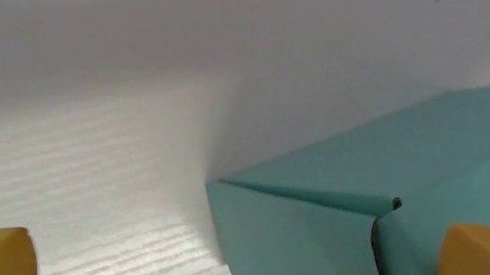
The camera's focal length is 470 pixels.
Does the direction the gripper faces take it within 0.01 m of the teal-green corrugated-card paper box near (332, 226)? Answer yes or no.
No
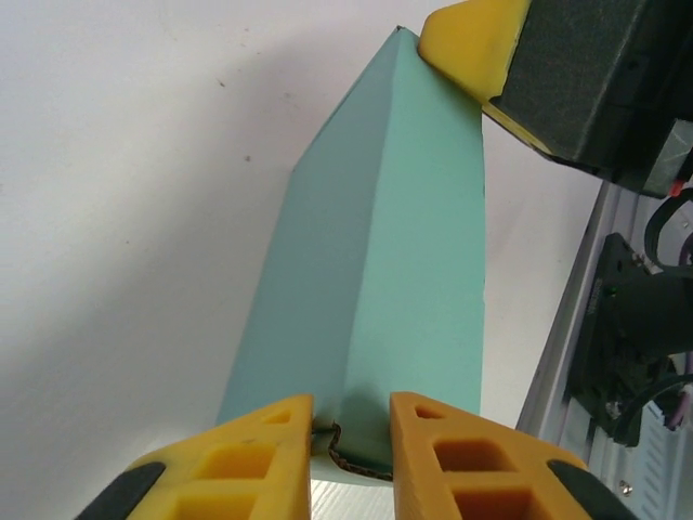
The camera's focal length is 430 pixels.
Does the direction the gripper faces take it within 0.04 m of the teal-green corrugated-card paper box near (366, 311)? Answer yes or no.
Yes
